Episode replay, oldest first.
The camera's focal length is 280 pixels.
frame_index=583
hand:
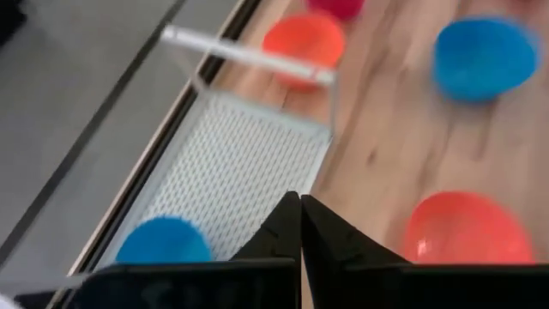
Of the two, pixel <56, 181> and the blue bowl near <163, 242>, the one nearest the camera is the blue bowl near <163, 242>.
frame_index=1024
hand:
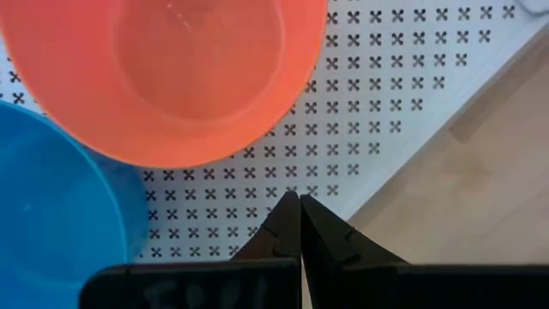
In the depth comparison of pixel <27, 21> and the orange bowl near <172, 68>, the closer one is pixel <27, 21>.
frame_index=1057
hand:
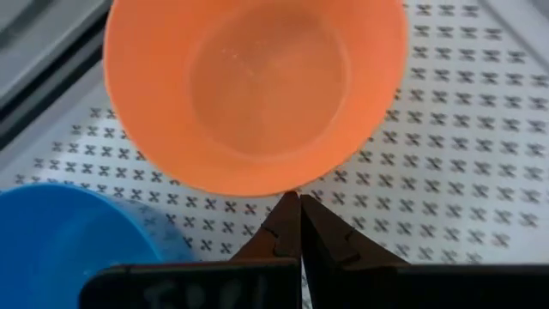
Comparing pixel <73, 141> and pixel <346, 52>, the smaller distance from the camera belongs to pixel <346, 52>.
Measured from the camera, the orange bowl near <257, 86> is 15 cm away.
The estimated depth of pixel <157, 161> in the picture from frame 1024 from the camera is 11 cm.
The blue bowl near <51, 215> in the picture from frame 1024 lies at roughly 16 cm from the camera.
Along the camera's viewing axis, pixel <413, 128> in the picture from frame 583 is 38 cm out.
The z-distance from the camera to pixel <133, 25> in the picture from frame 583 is 185 cm.
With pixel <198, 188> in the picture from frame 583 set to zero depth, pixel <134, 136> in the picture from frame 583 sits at 110 cm.
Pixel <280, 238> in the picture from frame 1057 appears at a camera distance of 7 cm.
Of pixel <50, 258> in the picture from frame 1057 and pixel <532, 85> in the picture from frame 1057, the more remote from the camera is pixel <50, 258> in the picture from frame 1057.
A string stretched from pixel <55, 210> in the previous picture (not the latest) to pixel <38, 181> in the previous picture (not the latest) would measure 2 cm.
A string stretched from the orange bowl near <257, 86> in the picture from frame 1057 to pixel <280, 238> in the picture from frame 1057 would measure 10 cm.
